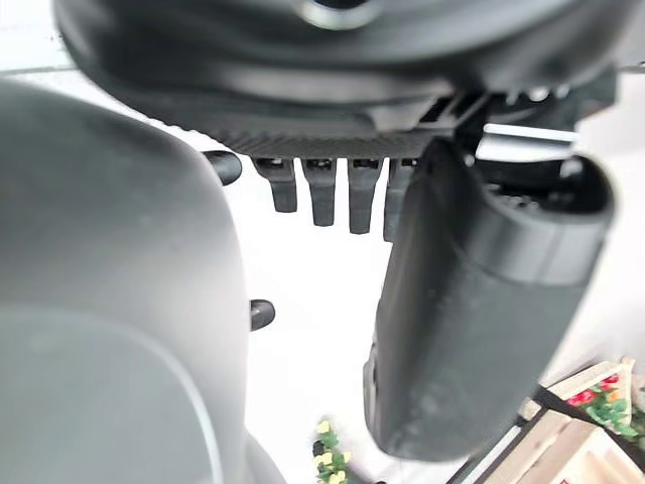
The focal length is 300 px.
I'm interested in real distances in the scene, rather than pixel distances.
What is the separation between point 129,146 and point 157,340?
0.177 ft

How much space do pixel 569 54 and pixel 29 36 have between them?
274 millimetres

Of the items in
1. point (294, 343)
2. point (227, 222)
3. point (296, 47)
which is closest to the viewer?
point (296, 47)

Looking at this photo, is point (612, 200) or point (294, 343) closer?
point (612, 200)

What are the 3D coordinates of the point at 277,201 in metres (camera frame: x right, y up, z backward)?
(-0.031, 0.026, -0.155)

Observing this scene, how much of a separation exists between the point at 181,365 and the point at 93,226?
0.121 ft

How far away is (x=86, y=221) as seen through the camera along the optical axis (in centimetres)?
6.9

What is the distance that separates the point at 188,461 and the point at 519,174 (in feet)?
0.291

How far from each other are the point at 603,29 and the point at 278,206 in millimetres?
137

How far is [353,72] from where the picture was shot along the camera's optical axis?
0.044m

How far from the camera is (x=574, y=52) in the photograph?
40mm

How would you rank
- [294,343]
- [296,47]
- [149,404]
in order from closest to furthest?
[296,47]
[149,404]
[294,343]

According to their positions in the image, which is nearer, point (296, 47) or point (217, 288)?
point (296, 47)

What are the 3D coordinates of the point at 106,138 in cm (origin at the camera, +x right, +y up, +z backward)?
(-6.2, 3.0, -8.2)

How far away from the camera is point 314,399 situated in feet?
2.348

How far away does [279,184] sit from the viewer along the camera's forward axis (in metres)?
0.137

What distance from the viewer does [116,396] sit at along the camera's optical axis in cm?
6.2

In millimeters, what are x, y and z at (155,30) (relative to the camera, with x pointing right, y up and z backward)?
(-25, 30, -42)

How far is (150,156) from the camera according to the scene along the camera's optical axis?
0.285 feet

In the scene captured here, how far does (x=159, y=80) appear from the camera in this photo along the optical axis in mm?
47

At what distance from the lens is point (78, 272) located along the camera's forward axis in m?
0.064

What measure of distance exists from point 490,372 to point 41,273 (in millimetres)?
89

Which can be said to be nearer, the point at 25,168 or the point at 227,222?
the point at 25,168
